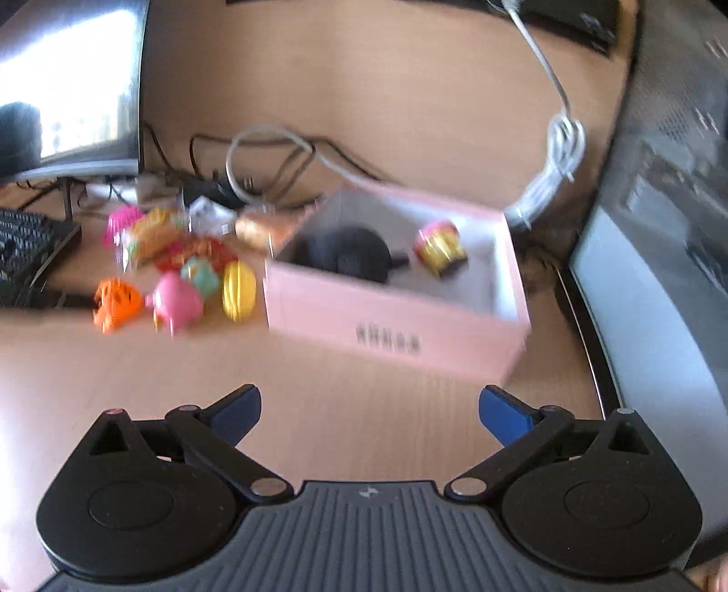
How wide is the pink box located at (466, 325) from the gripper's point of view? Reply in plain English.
The true width of the pink box located at (466, 325) is 18.9 centimeters.
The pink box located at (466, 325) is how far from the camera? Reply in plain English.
The estimated depth of the pink box located at (466, 325) from the camera is 21.9 centimeters.
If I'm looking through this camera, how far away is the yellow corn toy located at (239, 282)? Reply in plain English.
The estimated depth of the yellow corn toy located at (239, 282) from the camera is 27.0 centimeters.
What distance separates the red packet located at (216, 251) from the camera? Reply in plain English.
Relative to the camera, the red packet located at (216, 251) sits at a depth of 32.2 centimeters.
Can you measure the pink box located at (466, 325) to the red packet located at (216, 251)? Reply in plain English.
In the real scene, the pink box located at (466, 325) and the red packet located at (216, 251) are separated by 25.5 centimeters, point to point.
